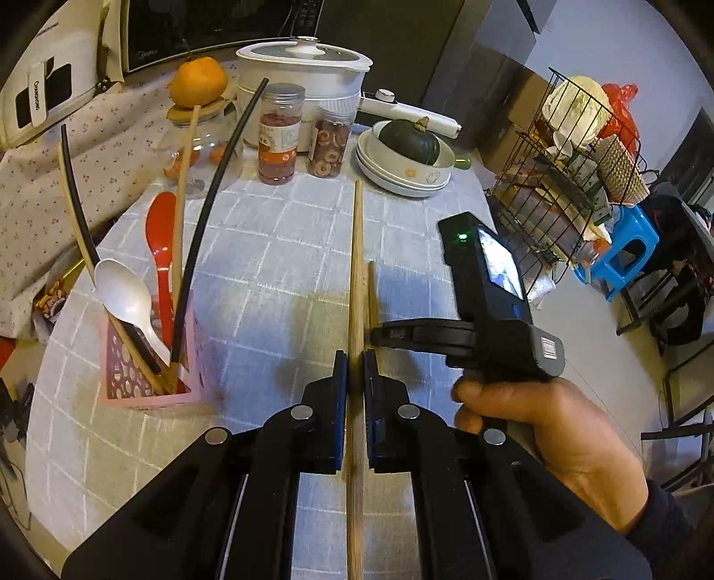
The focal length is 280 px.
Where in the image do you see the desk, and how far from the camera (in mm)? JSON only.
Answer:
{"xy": [277, 250], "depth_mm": 319}

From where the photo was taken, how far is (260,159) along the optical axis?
0.347 m

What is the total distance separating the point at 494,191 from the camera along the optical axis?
0.595 meters

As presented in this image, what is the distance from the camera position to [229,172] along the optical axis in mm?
372

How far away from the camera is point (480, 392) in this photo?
0.144m

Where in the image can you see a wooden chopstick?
(355,277)

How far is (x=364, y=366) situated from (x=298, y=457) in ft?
0.179

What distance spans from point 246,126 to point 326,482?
0.514m

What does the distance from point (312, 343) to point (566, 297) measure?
1053 millimetres

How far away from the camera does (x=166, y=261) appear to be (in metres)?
0.144

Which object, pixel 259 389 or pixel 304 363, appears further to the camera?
pixel 304 363

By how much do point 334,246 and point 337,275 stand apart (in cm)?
4.5

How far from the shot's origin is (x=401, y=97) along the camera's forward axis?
0.614 metres

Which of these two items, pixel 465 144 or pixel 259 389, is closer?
pixel 259 389

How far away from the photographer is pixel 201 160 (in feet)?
1.125

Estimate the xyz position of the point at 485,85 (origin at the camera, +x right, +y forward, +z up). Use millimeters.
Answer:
(503, 761, 809)

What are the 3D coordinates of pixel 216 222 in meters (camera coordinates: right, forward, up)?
(-0.184, 0.318, 0.090)

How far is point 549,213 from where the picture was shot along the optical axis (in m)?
0.474

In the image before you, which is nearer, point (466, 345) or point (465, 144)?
point (466, 345)
